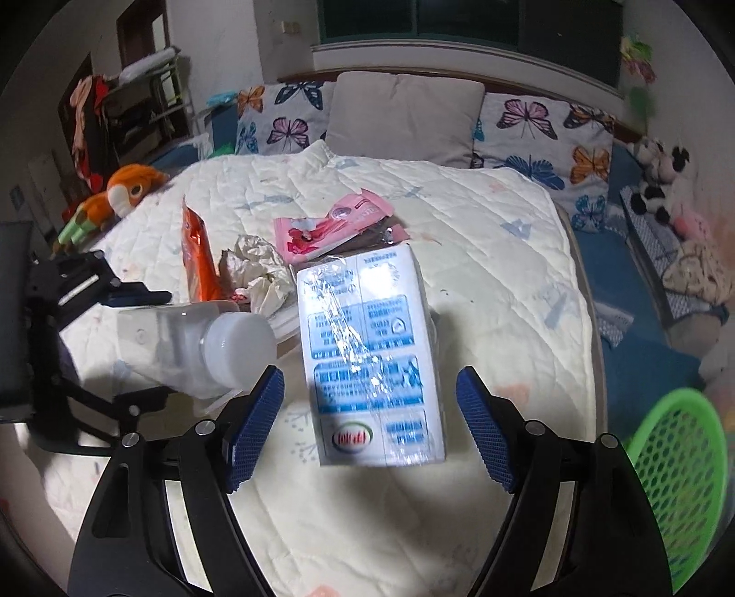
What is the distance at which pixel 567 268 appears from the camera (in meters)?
0.26

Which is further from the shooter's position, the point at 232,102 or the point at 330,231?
the point at 232,102

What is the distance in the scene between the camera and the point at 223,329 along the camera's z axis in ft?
0.39

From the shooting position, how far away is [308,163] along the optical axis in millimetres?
429

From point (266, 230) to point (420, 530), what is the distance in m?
0.33

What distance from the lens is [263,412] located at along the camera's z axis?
90mm

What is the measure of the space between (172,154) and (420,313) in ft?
6.04

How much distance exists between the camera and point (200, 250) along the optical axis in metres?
0.17

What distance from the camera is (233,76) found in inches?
44.17

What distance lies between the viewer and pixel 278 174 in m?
0.43

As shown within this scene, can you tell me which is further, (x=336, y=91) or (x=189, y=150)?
(x=189, y=150)

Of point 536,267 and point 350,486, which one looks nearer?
point 350,486

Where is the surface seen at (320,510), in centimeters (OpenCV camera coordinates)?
(-2.9, 12.8, 13.1)

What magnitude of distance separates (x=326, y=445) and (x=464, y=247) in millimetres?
234

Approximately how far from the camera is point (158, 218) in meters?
0.39

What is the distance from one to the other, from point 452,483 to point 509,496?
0.131ft

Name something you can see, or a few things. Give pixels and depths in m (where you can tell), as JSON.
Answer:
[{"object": "green mesh basket", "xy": [680, 478]}, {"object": "blue-and-white milk carton", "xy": [372, 358], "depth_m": 0.130}, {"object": "orange plush", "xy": [124, 192]}, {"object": "cream quilted cloth", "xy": [483, 256], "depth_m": 0.272}]

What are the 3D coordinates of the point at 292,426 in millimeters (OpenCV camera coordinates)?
(-51, 86, 169)
